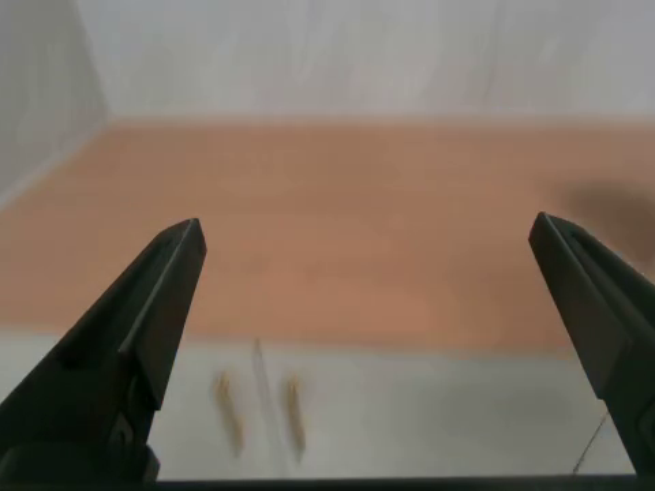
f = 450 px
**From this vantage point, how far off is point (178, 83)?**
0.887 m

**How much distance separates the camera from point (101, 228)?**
0.586 m

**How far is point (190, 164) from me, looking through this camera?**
0.734 m

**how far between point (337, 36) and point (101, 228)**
0.528 m

